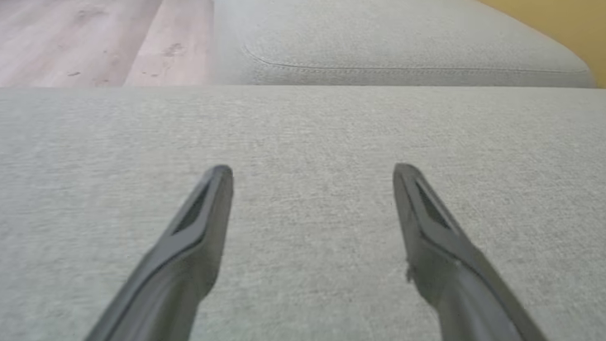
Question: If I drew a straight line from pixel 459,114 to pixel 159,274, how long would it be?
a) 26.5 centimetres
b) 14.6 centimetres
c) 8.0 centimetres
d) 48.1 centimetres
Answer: a

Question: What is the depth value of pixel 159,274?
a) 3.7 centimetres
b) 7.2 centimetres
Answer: b

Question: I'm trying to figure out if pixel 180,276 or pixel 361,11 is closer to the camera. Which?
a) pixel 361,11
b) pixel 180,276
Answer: b

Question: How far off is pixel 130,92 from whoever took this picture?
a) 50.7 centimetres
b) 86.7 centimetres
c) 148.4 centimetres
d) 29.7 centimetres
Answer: d

